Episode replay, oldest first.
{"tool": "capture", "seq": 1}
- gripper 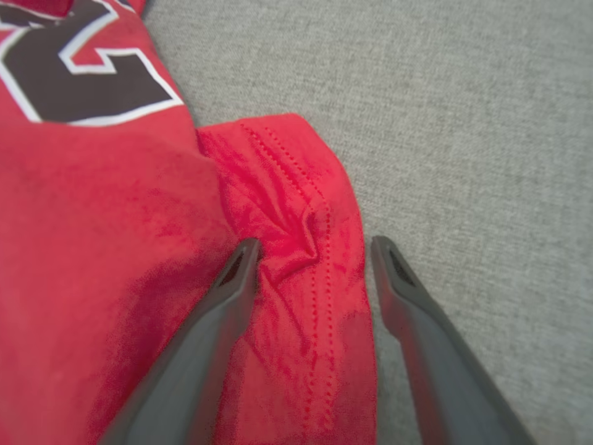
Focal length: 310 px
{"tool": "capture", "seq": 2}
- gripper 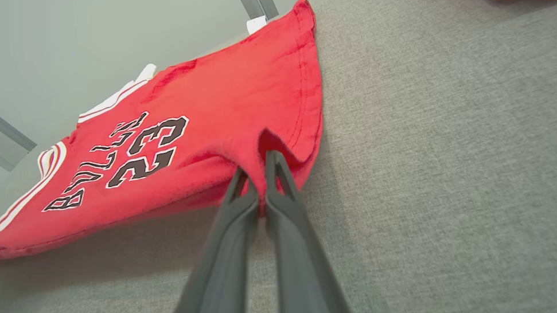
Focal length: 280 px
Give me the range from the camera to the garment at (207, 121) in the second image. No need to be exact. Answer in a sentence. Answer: Measured from the camera, the garment at (207, 121) in the second image is 0.25 metres away.
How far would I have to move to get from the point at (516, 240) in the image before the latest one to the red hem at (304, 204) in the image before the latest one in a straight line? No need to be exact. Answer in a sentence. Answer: A straight line from the point at (516, 240) in the image before the latest one to the red hem at (304, 204) in the image before the latest one would be 0.06 metres long.
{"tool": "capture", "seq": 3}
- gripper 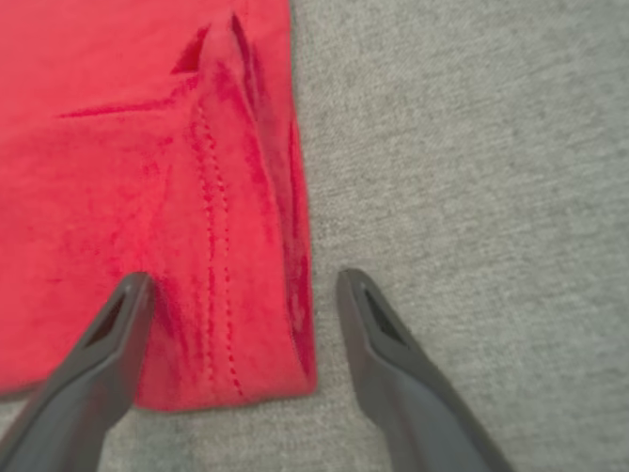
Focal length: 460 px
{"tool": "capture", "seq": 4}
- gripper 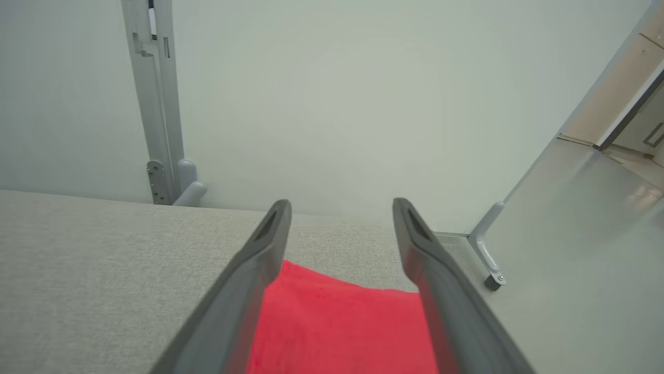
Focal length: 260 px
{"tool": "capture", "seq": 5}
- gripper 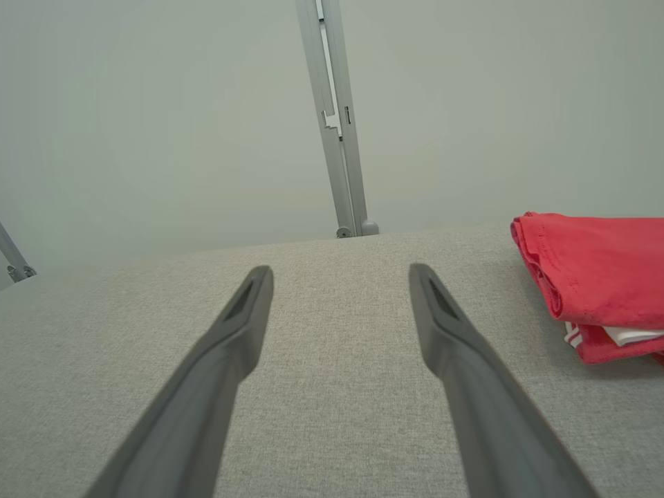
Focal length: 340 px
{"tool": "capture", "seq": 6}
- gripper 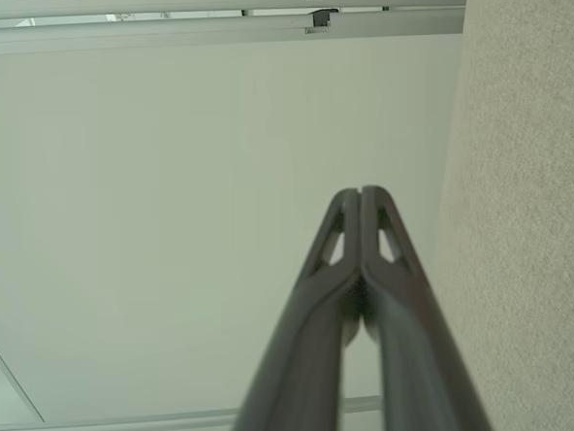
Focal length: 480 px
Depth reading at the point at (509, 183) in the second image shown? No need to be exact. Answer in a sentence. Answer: Relative to the camera, the point at (509, 183) in the second image shown sits at a depth of 0.14 metres.
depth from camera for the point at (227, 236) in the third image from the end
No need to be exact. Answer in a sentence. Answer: The distance from the camera to the point at (227, 236) in the third image from the end is 0.30 metres.
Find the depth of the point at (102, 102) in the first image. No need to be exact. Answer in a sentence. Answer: The distance from the camera to the point at (102, 102) in the first image is 0.11 metres.
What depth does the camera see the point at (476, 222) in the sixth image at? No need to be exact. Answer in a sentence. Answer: The distance from the camera to the point at (476, 222) in the sixth image is 0.34 metres.
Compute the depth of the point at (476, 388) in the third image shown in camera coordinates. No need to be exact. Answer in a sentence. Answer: The point at (476, 388) in the third image shown is at a depth of 0.09 metres.
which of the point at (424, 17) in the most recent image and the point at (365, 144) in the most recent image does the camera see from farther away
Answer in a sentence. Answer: Between the point at (424, 17) in the most recent image and the point at (365, 144) in the most recent image, the object deeper in the scene is the point at (365, 144) in the most recent image.
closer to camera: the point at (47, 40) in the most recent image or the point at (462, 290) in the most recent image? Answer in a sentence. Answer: Weighing the point at (47, 40) in the most recent image against the point at (462, 290) in the most recent image for camera distance, the nearer is the point at (462, 290) in the most recent image.
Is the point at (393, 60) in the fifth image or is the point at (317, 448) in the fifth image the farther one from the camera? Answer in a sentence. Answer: From the camera's viewpoint, the farther of the point at (393, 60) in the fifth image and the point at (317, 448) in the fifth image is the point at (393, 60) in the fifth image.
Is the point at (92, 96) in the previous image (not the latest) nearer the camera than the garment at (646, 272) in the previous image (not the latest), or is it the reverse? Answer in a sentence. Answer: Out of the point at (92, 96) in the previous image (not the latest) and the garment at (646, 272) in the previous image (not the latest), closest to the camera is the garment at (646, 272) in the previous image (not the latest).
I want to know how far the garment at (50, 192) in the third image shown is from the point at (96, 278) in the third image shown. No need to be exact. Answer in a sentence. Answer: The actual distance between the garment at (50, 192) in the third image shown and the point at (96, 278) in the third image shown is close to 0.03 metres.
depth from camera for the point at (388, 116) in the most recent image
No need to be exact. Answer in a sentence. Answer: Along the camera's viewing axis, the point at (388, 116) in the most recent image is 0.70 metres out.
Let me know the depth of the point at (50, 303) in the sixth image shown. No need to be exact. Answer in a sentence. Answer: The range from the camera to the point at (50, 303) in the sixth image shown is 0.92 metres.
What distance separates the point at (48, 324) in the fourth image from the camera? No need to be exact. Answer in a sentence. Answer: Along the camera's viewing axis, the point at (48, 324) in the fourth image is 0.18 metres out.
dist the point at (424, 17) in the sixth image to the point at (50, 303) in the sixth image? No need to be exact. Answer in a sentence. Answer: As the crow flies, the point at (424, 17) in the sixth image to the point at (50, 303) in the sixth image is 0.80 metres.
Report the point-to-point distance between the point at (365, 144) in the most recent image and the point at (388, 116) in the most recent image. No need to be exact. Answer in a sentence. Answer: Between the point at (365, 144) in the most recent image and the point at (388, 116) in the most recent image, the distance is 0.06 metres.
